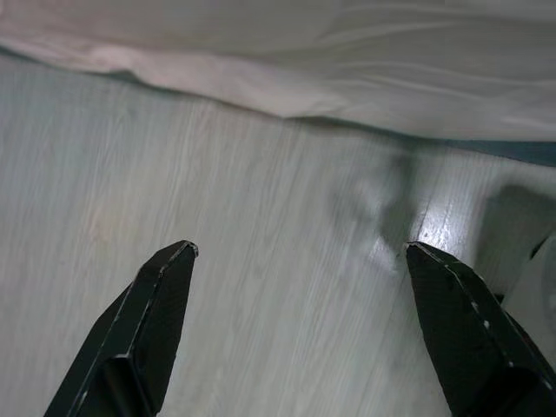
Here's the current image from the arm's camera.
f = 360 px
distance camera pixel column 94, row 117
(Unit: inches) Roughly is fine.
approximately 25 inches
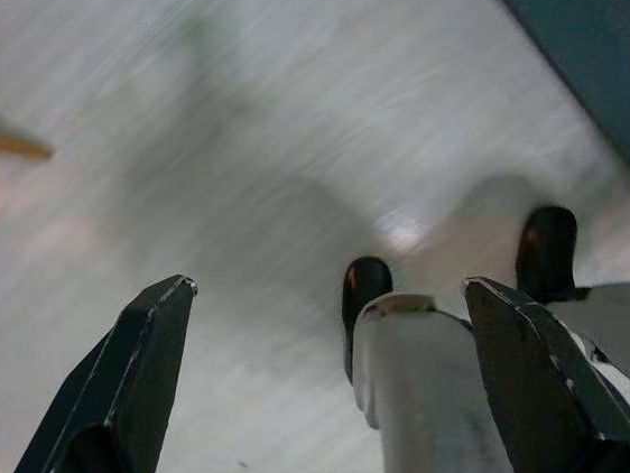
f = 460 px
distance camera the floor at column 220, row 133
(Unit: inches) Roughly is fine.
approximately 25 inches
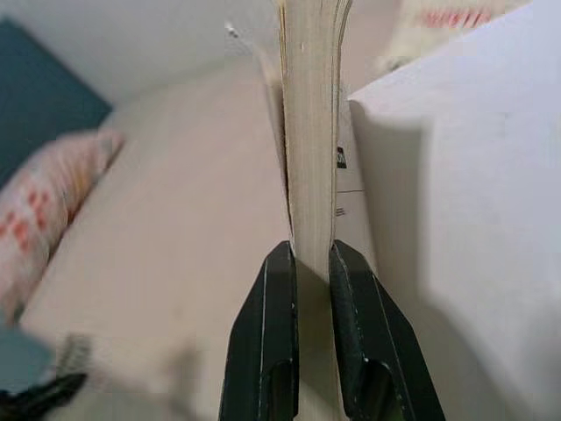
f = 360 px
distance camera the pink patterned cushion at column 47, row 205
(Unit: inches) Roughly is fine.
approximately 37 inches
